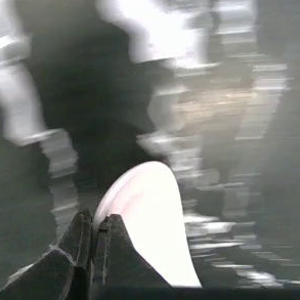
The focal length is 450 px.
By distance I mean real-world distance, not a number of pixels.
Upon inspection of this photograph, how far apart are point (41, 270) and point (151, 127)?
7.8cm

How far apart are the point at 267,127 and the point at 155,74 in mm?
45

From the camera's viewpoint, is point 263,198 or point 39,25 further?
point 263,198

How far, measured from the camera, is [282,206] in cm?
17.4

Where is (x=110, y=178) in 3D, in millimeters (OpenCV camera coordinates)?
(-15, 11, 166)

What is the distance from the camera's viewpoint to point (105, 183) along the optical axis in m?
0.167

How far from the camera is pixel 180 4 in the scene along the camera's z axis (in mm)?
142

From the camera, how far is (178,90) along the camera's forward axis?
15.3 centimetres

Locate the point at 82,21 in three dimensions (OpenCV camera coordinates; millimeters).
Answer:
(-22, -41, 142)

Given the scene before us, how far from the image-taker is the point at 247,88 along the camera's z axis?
6.06 inches

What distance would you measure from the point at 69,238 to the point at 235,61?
0.263 feet

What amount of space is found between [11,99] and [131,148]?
0.149 ft

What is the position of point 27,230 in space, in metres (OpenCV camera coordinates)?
(-0.049, 0.032, 0.174)

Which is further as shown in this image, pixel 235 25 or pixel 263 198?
pixel 263 198

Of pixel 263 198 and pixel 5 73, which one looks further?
pixel 263 198

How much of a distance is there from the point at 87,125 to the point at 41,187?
3.1cm

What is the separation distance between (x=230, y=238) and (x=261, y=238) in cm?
1.2

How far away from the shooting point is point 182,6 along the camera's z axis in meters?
0.142

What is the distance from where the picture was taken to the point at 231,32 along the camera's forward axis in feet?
0.478

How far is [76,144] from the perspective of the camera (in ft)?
0.523

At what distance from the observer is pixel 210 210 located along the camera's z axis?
174mm
